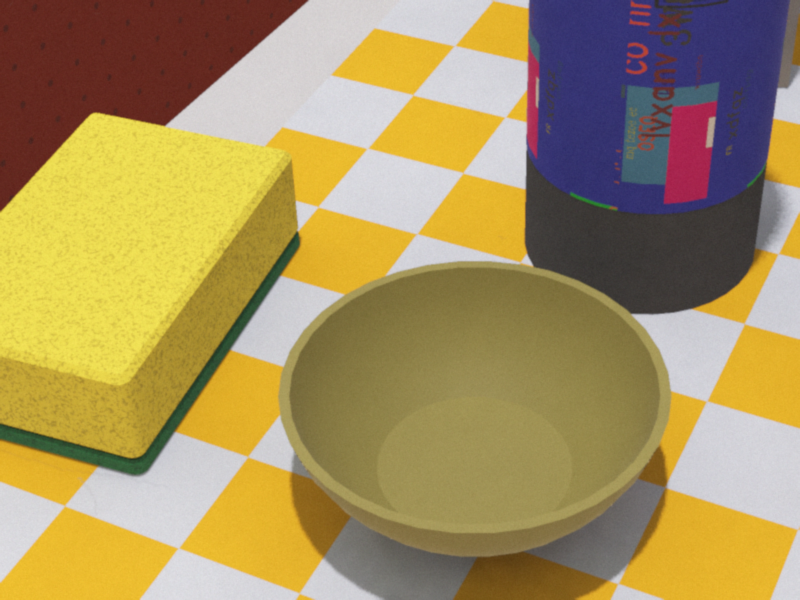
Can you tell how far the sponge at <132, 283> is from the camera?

466 millimetres

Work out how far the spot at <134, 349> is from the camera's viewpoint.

444 millimetres

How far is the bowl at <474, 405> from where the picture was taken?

472 millimetres

